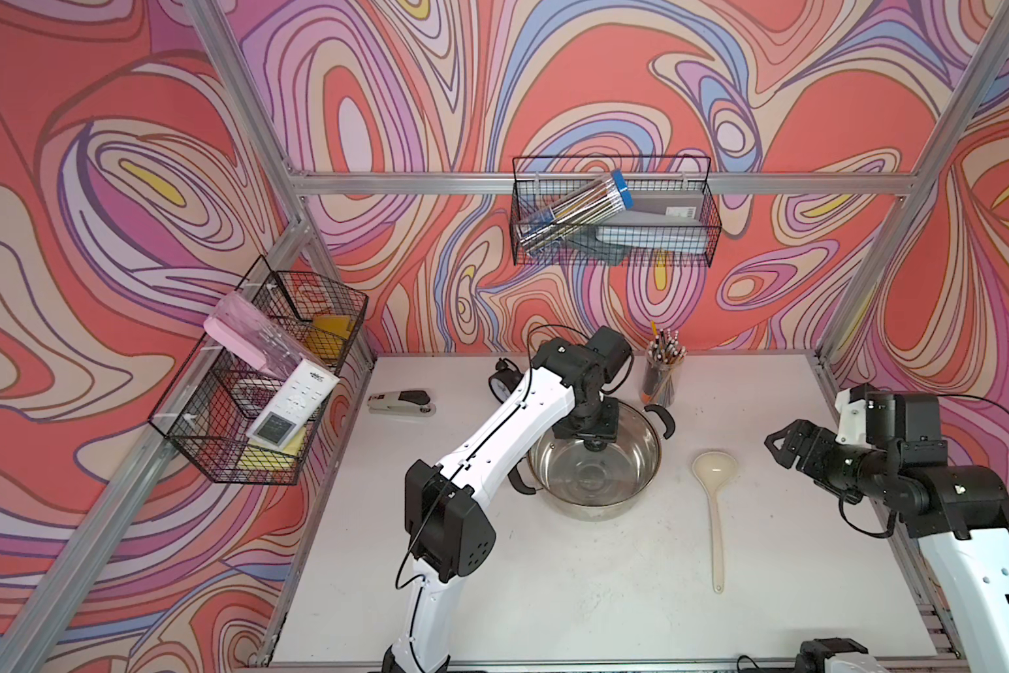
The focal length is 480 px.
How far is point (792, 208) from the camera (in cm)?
98.2
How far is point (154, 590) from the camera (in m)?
0.63
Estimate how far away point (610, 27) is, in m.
0.76
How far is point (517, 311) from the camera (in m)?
1.17
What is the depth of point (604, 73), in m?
0.80
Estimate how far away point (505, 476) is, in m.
0.55
